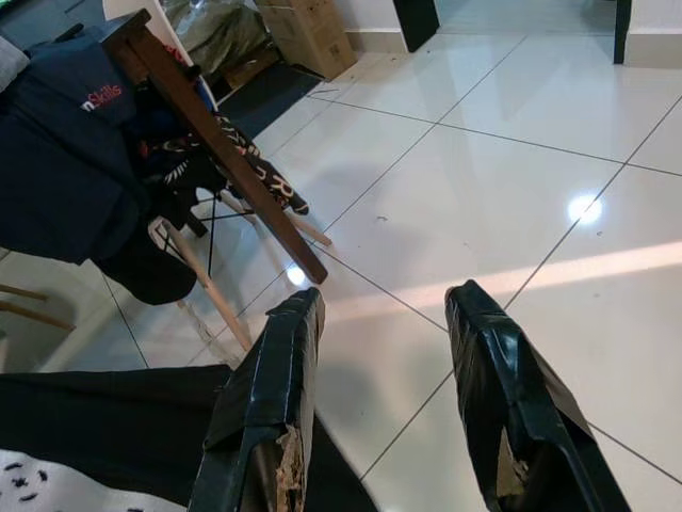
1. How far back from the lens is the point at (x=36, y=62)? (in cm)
Looks like 58.0 centimeters.
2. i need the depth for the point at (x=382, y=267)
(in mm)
Looks like 1070 millimeters.
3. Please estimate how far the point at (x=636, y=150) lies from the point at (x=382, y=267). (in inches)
25.0 inches or so.
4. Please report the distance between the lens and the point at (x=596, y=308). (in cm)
80.8 centimeters or so.
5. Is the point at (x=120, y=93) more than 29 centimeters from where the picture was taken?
Yes.
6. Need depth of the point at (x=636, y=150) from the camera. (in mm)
About 974 millimeters.
